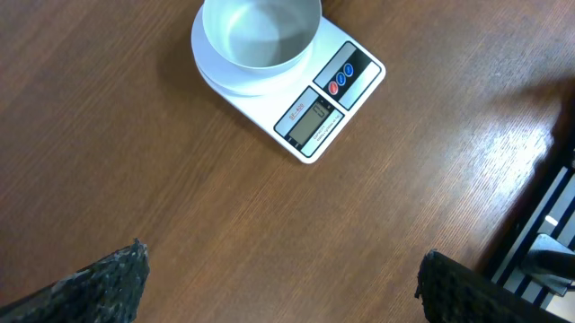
the display at pixel (316, 115) sideways distance from gripper ... right: 3 centimeters
end effector to the scale at pixel (302, 102) axial ... 27 centimeters
jaw tips to the display at pixel (316, 115) forward along the gripper's pointing direction ... 26 centimeters
